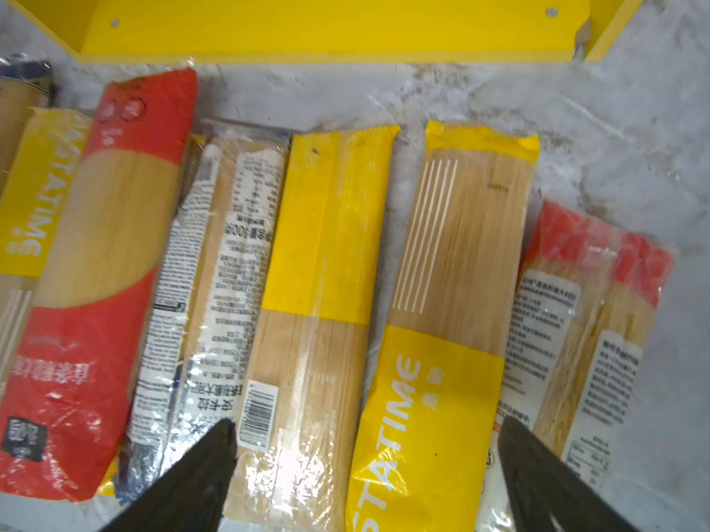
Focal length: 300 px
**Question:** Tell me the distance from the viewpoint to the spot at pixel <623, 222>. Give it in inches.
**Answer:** 8.4 in

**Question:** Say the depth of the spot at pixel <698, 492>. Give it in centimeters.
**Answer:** 17.4 cm

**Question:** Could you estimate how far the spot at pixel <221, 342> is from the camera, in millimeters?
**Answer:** 215 mm

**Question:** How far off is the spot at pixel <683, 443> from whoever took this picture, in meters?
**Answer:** 0.180 m

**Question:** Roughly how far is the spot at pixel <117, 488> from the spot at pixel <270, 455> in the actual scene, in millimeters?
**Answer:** 108 mm

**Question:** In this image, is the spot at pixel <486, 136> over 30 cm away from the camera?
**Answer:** no

